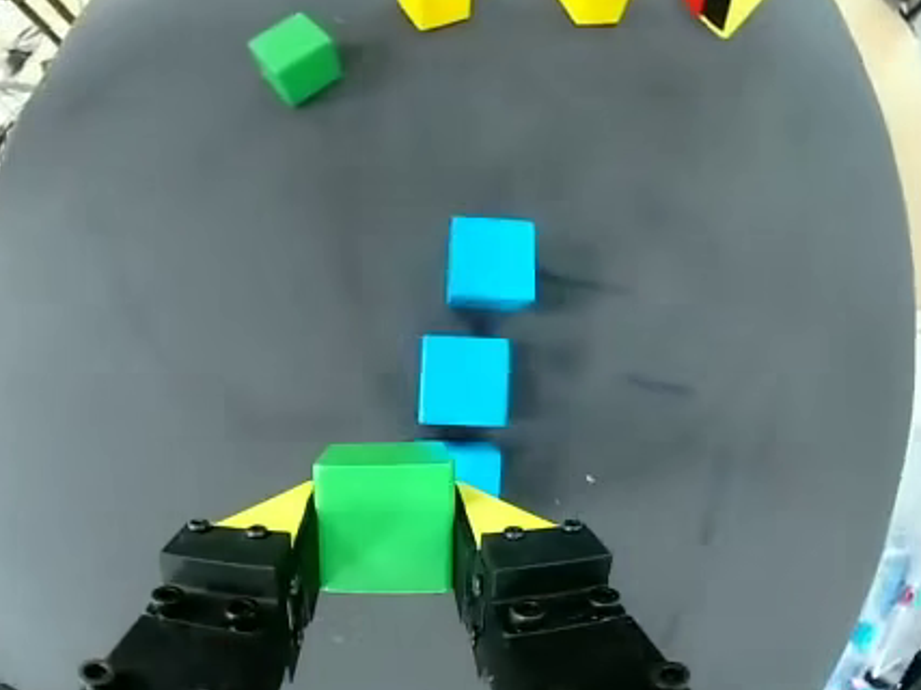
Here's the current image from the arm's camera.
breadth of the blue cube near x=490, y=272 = 3.1 centimeters
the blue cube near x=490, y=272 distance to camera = 15.7 centimeters
